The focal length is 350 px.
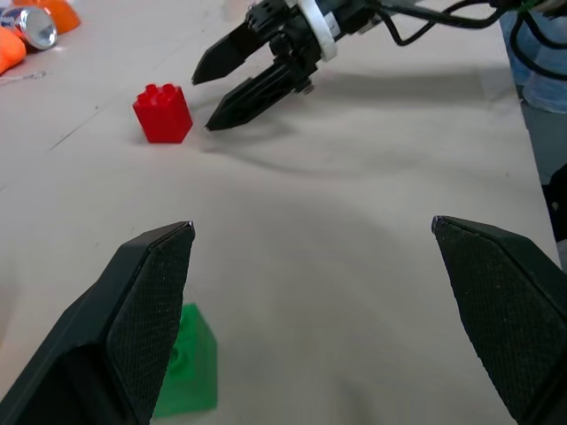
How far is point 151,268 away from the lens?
2.86 inches

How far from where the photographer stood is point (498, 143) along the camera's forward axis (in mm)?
244

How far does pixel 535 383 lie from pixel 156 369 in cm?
7.2

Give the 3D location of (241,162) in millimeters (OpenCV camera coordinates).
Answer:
(-30, -37, 259)

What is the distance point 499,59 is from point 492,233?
340mm

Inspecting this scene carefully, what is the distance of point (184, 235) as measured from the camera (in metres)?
0.10

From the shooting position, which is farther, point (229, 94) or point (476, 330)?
point (229, 94)

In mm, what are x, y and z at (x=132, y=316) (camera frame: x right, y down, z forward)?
(-28, 19, 64)

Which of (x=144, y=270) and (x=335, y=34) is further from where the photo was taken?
(x=335, y=34)

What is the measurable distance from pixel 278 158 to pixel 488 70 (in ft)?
0.74

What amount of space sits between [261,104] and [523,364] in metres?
0.24

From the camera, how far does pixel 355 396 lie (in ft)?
0.44

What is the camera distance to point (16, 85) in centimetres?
42.2

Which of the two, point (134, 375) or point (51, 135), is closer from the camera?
point (134, 375)

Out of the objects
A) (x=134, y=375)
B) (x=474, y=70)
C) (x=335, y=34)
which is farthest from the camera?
(x=474, y=70)

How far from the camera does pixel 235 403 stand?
0.14 metres

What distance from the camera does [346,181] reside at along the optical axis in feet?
0.76

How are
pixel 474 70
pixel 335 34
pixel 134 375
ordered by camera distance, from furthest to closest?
pixel 474 70 > pixel 335 34 > pixel 134 375

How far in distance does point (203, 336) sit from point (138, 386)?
0.08 m

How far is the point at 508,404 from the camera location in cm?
6.9

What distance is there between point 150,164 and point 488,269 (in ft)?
0.83

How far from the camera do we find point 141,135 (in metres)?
0.30

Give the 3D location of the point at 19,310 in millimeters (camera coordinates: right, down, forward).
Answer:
(-142, 53, 188)
